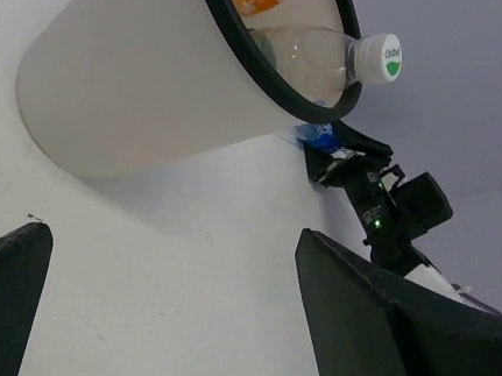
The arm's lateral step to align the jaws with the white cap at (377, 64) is 12.8 centimeters right.
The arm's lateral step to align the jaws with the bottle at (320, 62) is 9.7 centimeters right.
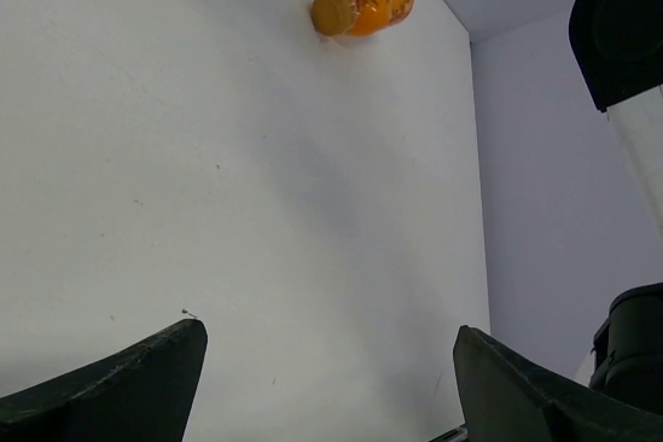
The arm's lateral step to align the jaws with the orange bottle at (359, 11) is 1.5 centimeters right.
